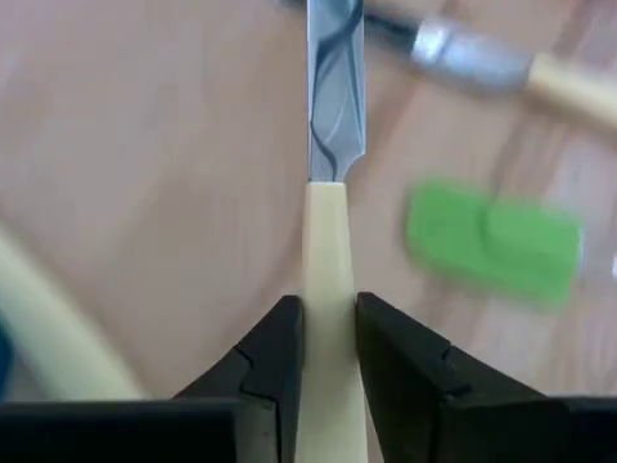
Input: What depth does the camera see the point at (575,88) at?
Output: about 17.0 centimetres
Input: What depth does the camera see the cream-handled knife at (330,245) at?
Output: about 10.9 centimetres
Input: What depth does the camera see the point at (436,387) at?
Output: about 6.2 centimetres
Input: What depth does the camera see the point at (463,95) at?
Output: about 16.4 centimetres
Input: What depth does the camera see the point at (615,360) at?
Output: about 14.8 centimetres
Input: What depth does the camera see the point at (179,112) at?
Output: about 14.4 centimetres
